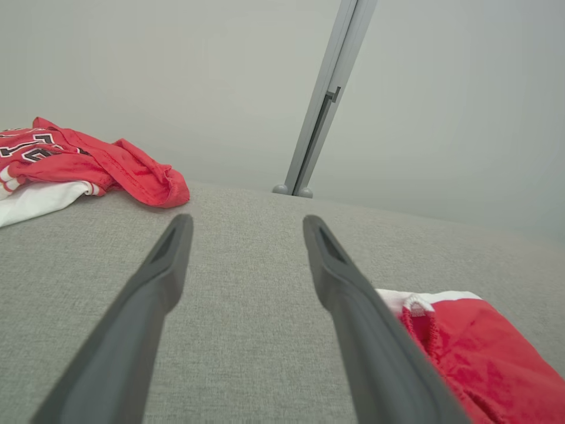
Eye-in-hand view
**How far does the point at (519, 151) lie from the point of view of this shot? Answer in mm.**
I'd estimate 772 mm.

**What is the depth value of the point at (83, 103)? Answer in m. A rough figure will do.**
0.58 m or so.

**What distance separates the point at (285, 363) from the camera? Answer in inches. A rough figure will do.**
Roughly 8 in.

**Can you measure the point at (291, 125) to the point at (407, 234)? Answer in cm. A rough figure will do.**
approx 37 cm

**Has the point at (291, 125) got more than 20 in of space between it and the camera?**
yes

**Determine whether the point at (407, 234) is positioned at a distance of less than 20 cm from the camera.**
no

